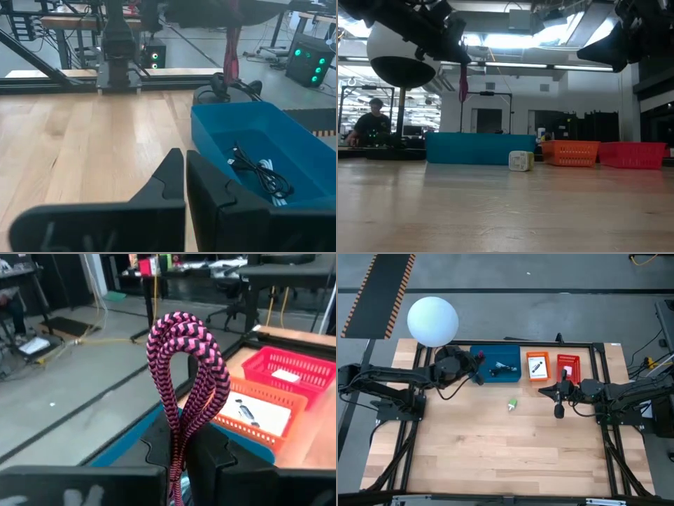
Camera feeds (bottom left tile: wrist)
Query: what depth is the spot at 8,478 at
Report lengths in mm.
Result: About 33 millimeters.
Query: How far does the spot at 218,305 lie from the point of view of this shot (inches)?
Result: About 142.7 inches.
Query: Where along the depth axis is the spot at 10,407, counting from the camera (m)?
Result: About 1.988 meters.
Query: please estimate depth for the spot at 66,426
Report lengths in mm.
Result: About 1721 millimeters.
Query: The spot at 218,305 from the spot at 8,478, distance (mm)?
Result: About 3864 millimeters.
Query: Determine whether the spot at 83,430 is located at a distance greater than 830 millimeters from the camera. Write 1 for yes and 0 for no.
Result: 1
